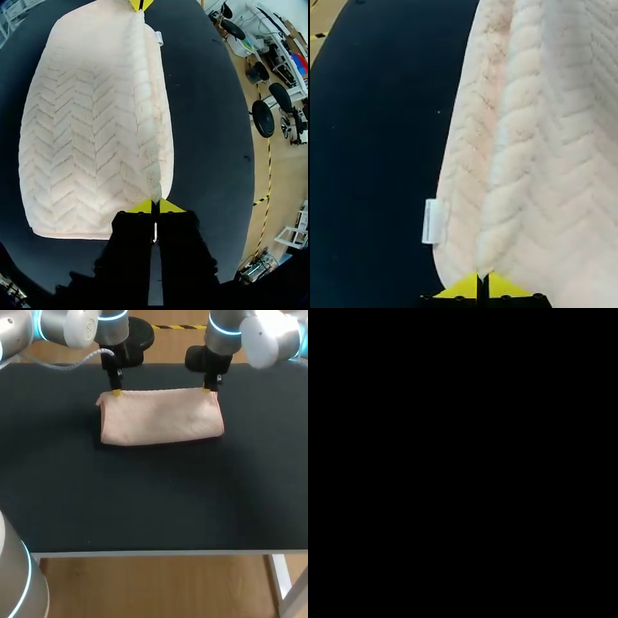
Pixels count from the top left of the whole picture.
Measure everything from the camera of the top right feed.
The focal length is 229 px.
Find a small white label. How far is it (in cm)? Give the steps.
Position in the image: (434, 221)
Edge pixels: (430, 244), (431, 199)
Size in the image = √((431 − 430)² + (244 − 199)²) = 45 px
True size ≈ 3.2 cm
Distance = focal length × true size / size in the image = 229 × 3.2 / 45 = 16.3 cm
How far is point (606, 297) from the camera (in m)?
0.130
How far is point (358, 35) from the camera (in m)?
0.163
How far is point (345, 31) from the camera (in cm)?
16.4
